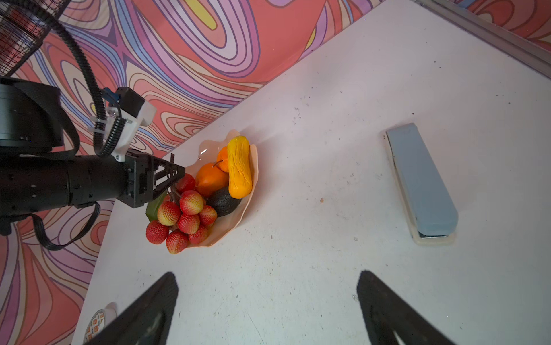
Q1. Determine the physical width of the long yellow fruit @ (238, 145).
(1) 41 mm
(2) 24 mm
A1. 1

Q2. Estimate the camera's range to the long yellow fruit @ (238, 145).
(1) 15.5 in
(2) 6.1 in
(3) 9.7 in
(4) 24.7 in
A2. 1

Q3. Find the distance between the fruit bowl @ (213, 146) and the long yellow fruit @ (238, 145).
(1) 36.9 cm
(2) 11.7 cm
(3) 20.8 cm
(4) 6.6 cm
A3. 2

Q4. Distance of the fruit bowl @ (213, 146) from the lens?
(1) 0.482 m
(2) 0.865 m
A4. 1

